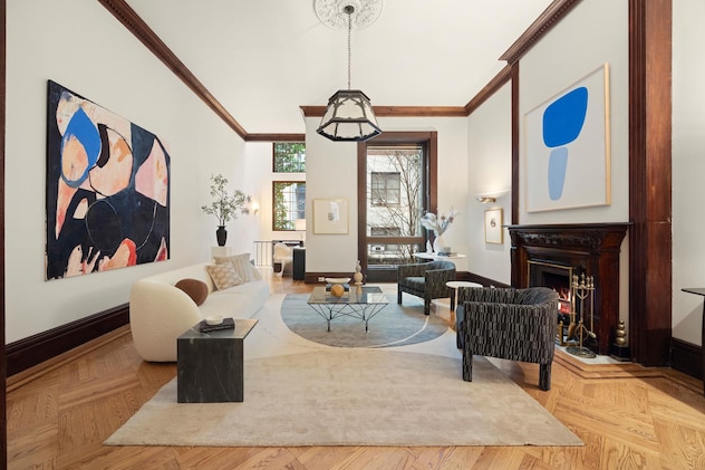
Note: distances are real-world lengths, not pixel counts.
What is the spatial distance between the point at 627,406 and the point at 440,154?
5.58 m

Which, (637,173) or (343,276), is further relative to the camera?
(343,276)

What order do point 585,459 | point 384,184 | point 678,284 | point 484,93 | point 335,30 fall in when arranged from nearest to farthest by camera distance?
point 585,459 < point 678,284 < point 335,30 < point 484,93 < point 384,184

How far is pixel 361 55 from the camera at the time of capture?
4830 millimetres

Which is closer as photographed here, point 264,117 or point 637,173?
point 637,173

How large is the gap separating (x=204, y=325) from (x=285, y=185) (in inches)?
368

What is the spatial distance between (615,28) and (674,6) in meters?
0.39

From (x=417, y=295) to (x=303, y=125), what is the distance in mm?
5471

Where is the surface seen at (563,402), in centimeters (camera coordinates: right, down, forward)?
(150, 119, 232)

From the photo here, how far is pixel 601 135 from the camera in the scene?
314cm

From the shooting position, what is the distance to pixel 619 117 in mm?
3003

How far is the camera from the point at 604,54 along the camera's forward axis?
314cm

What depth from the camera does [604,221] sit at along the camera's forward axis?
3.15m

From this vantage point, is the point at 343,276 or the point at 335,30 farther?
the point at 343,276

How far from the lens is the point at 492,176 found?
584 cm

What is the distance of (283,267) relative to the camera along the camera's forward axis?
27.6 ft

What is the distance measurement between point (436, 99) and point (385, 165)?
1674 millimetres

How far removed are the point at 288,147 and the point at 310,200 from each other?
513 centimetres

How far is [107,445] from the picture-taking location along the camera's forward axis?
180 cm

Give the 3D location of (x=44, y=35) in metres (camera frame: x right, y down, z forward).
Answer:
(-2.70, -1.75, 2.82)

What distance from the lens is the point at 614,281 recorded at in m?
3.03

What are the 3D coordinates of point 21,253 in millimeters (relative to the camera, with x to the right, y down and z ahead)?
(-2733, 157, 2663)

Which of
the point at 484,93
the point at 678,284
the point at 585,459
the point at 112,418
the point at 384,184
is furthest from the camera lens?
the point at 384,184
